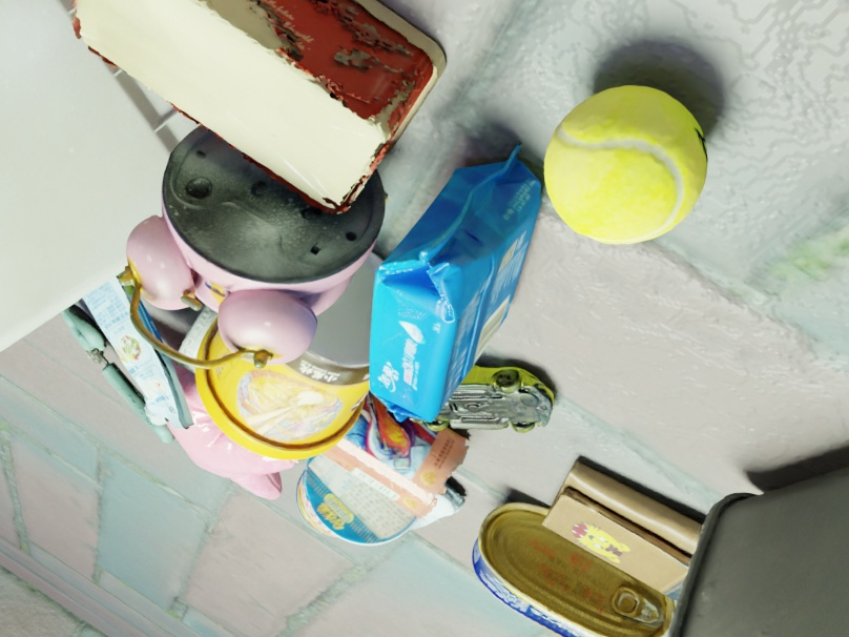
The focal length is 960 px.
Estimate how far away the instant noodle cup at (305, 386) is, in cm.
61.6
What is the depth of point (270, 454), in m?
0.675
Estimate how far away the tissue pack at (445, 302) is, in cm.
51.1
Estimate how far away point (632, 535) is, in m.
0.651
